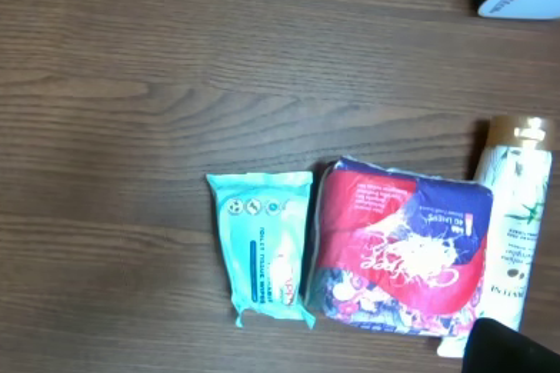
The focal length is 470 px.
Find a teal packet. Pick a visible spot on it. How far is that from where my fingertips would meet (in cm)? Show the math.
Where the fingertips would meet: pixel (207, 344), depth ≈ 9.5 cm
Teal packet: pixel (262, 199), depth ≈ 38.0 cm
Ahead = object depth − fingertip depth = 38.0 − 9.5 = 28.5 cm
Right of the fingertips ≈ 4.2 cm
Down from the fingertips ≈ -1.8 cm
Total distance = √(ahead² + right² + down²) = √(28.5² + 4.2² + (-1.8)²) = 28.9 cm
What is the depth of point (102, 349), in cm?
39.8
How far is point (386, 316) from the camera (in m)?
0.35
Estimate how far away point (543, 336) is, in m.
0.42
